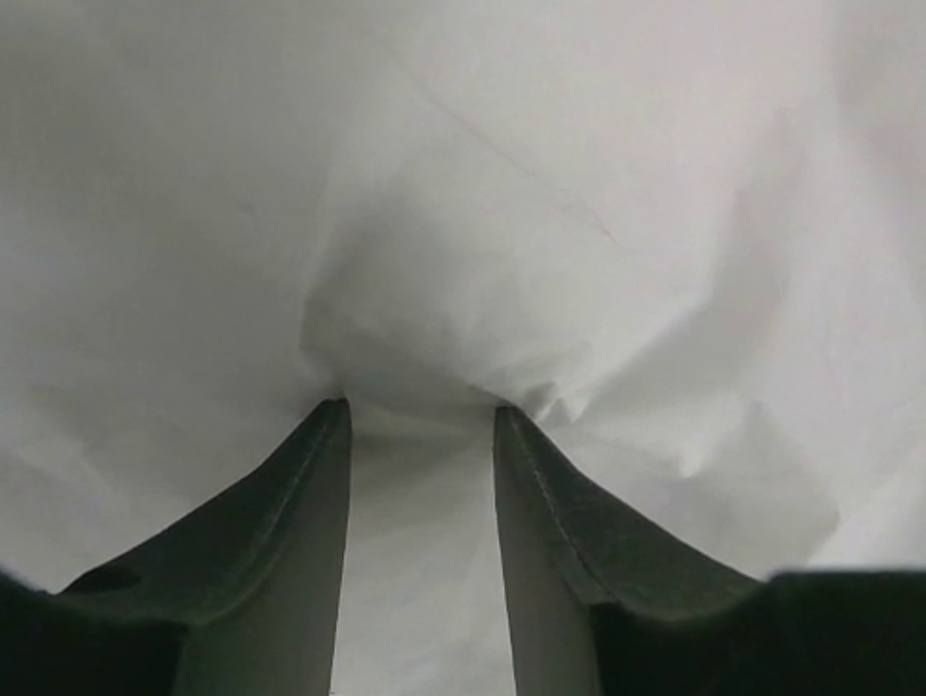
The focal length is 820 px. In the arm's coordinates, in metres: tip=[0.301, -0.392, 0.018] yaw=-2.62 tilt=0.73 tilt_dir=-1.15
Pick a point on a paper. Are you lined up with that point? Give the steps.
Paper: at (148, 148)
Spot straight below the gripper: (424, 410)
Error right in the image ≈ -0.049 m
Error up in the image ≈ 0.049 m
Image right, in the arm's axes = (cos(yaw), sin(yaw)) = (cos(-2.62), sin(-2.62)) = (-0.867, -0.498)
Image up, in the arm's axes = (-sin(yaw), cos(yaw)) = (0.498, -0.867)
Move = error right · image right + error up · image up = -0.049 · (-0.867, -0.498) + 0.049 · (0.498, -0.867) = (0.067, -0.018) m
Goal = tip + move = (0.301, -0.392) + (0.067, -0.018) = (0.368, -0.410) m
Distance to move = √(0.067² + (-0.018)²) = 0.069 m
Lined up (within 0.02 m)? 0.069 ≥ 0.02, so no
